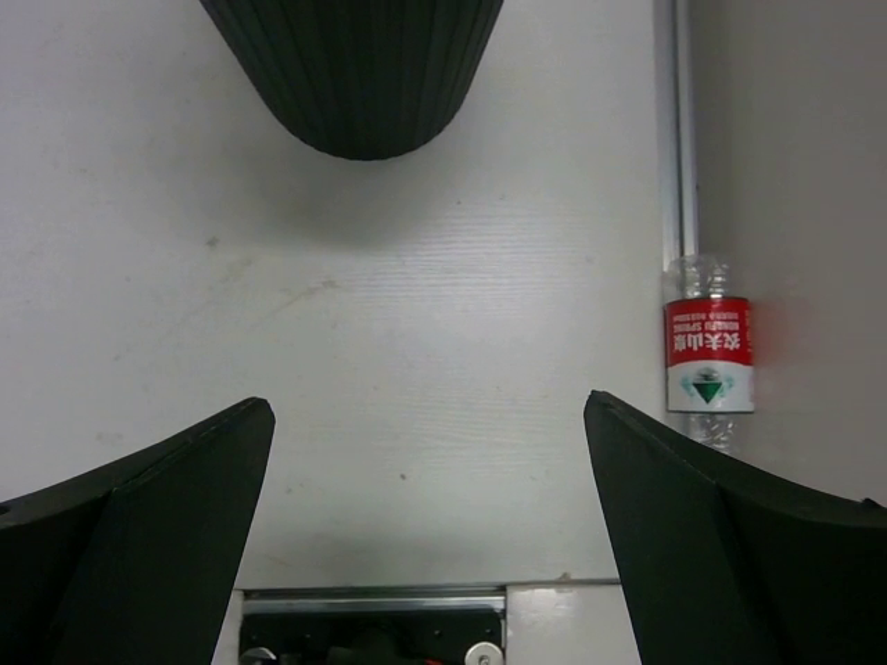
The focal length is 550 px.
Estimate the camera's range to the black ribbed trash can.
Approx. 310 millimeters.

